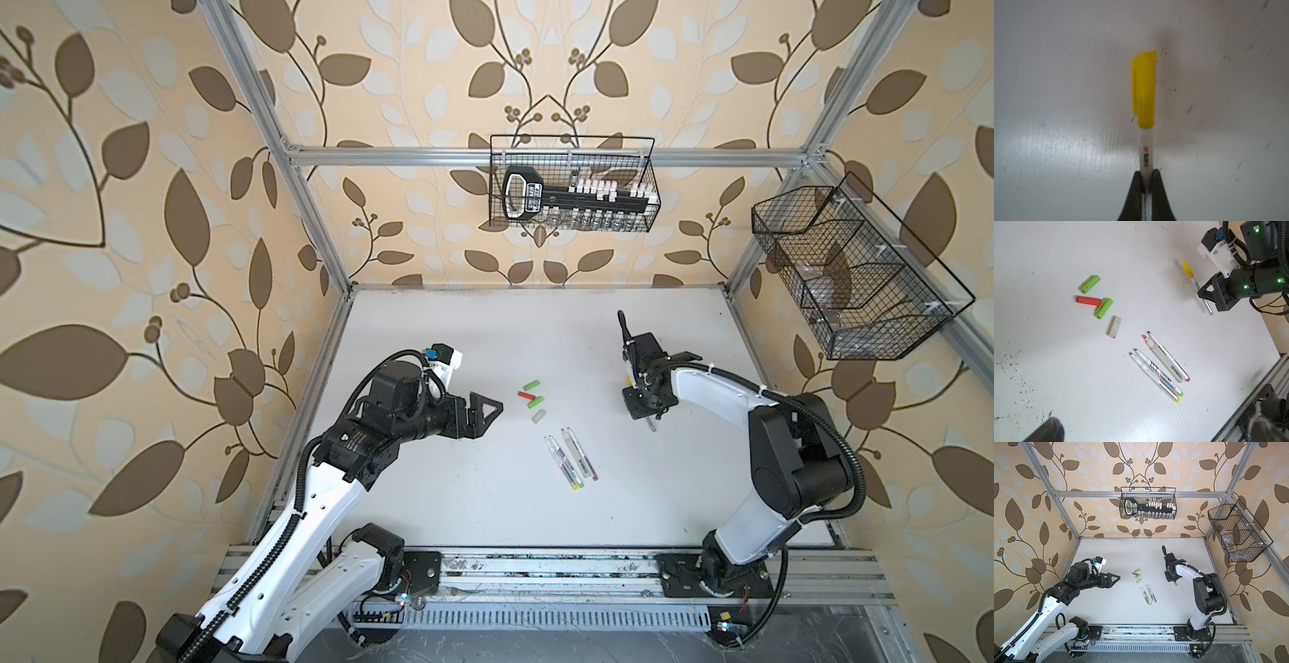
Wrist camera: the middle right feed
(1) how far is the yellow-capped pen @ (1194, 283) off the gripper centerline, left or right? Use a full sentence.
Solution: Measured sideways from the fingers, the position of the yellow-capped pen @ (1194, 283) is 10.0 centimeters to the right.
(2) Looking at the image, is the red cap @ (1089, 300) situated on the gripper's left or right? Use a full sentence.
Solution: Relative to the end effector, the red cap @ (1089, 300) falls on the left.
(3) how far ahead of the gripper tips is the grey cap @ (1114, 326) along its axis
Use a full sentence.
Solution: The remaining forward travel before the fingers are even with the grey cap @ (1114, 326) is 23.7 centimeters.
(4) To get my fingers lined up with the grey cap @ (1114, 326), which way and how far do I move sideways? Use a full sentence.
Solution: The lateral shift required before the jaws line up with the grey cap @ (1114, 326) is 7.6 centimeters to the left.
